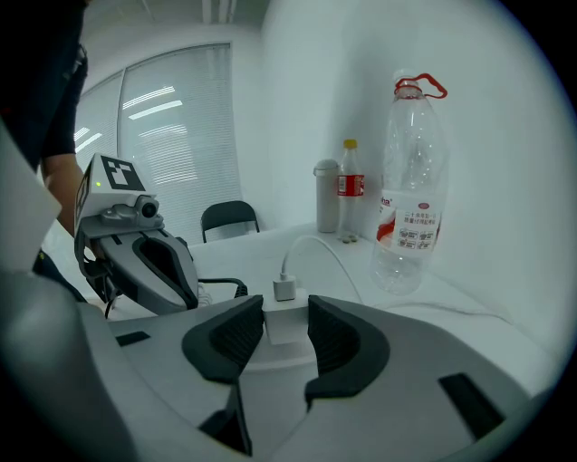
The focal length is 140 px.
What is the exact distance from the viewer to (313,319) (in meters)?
0.089

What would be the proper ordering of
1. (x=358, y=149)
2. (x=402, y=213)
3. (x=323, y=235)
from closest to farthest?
(x=402, y=213)
(x=358, y=149)
(x=323, y=235)

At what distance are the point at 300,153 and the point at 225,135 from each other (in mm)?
831

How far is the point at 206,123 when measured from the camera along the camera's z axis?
2.784 ft

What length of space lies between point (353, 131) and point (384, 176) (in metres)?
0.144

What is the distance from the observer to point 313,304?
0.090 m

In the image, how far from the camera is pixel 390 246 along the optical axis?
15.9 centimetres

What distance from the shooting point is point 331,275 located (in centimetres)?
23.9

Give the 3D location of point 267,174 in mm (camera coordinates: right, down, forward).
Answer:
(-178, -483, 1110)

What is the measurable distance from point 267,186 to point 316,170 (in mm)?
855

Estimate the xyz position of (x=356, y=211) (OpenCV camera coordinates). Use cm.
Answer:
(16.2, -4.6, 30.6)

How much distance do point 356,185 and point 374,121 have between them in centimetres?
14.8

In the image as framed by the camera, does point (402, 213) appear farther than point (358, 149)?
No

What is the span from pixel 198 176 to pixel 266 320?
1.252m

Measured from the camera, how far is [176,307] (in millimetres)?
82

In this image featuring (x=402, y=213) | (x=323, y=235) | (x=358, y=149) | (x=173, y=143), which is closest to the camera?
(x=402, y=213)

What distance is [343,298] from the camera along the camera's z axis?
18.7cm

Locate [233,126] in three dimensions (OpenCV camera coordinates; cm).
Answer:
(-46.2, -87.2, 93.0)

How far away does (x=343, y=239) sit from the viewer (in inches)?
13.71

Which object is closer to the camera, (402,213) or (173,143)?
(402,213)

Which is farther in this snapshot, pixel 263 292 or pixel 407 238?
pixel 263 292

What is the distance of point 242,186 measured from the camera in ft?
3.603

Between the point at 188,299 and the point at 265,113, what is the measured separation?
3.935 ft
